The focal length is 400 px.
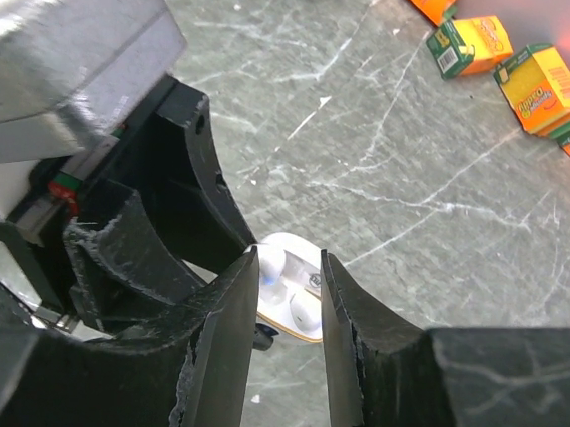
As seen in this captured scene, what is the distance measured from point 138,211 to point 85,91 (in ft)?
0.190

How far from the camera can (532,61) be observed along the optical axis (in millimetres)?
590

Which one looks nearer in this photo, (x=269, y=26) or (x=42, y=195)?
(x=42, y=195)

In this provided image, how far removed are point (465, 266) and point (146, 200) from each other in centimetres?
48.8

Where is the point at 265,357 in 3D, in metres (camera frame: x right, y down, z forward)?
(-0.021, 0.158, 0.433)

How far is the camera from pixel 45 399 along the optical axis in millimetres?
36

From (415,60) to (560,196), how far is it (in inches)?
12.89

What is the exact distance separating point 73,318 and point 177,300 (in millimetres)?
55

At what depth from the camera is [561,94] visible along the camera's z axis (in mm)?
576

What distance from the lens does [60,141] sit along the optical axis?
2.93 inches

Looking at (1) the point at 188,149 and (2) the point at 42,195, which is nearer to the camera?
(2) the point at 42,195

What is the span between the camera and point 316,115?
21.03 inches

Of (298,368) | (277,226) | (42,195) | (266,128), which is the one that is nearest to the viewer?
(42,195)

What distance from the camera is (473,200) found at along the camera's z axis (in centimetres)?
57.2

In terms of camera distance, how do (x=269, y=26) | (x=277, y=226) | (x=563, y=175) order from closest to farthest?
(x=277, y=226), (x=269, y=26), (x=563, y=175)

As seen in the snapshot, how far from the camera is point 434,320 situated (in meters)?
0.501

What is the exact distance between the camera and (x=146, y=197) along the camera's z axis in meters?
0.166

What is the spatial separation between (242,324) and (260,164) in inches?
15.17

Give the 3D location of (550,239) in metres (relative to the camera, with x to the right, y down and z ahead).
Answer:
(0.415, 0.041, 0.595)

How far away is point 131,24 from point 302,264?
128 mm

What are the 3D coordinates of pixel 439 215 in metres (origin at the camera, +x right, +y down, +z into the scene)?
(0.218, 0.003, 0.547)

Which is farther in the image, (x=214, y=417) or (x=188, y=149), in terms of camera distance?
(x=188, y=149)

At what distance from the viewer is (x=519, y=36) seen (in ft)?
2.100
